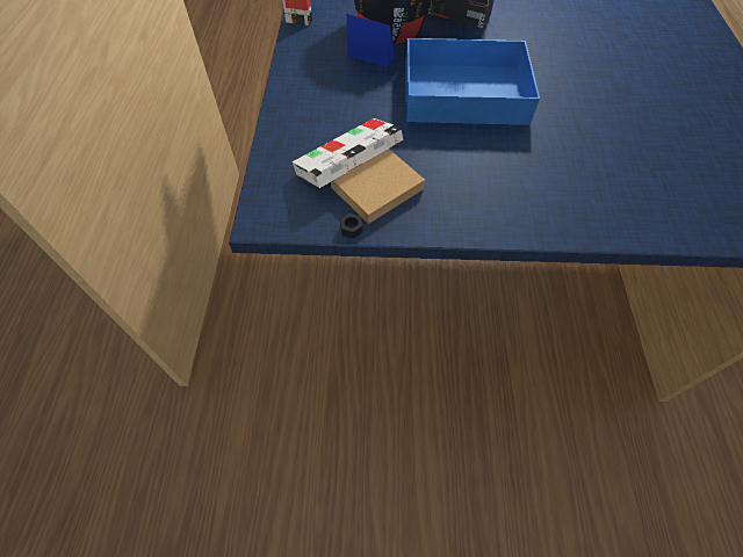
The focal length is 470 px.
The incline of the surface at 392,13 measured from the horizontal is 84°.
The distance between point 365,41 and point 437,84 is 16 cm.
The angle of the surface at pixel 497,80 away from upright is 90°.
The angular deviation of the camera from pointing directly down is 32°.
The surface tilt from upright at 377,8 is 5°.
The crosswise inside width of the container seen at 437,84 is 17 cm.
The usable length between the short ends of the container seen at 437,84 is 22 cm.
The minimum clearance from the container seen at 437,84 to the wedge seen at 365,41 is 3 cm.
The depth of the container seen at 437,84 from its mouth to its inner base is 5 cm.
